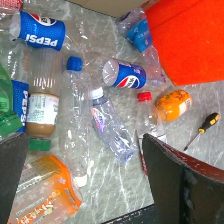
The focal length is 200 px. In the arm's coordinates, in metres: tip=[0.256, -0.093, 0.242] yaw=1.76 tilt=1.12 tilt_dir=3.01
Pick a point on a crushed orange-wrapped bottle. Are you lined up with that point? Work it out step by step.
Crushed orange-wrapped bottle: at (44, 191)
Spot straight below the gripper: (14, 138)
Offset right in the picture ≈ 0.035 m
Offset up in the picture ≈ -0.078 m
Picture right, in the arm's axes = (cos(yaw), sin(yaw)) = (cos(1.76), sin(1.76)) = (-0.188, 0.982)
Picture up, in the arm's axes = (-sin(yaw), cos(yaw)) = (-0.982, -0.188)
Move = offset right · picture right + offset up · picture up = 0.035 · (-0.188, 0.982) + (-0.078) · (-0.982, -0.188) = (0.070, 0.049) m
New position = tip + move = (0.256, -0.093) + (0.070, 0.049) = (0.326, -0.044) m
Distance to move = √(0.070² + 0.049²) = 0.085 m
Lined up (within 0.02 m)? 0.085 ≥ 0.02, so no
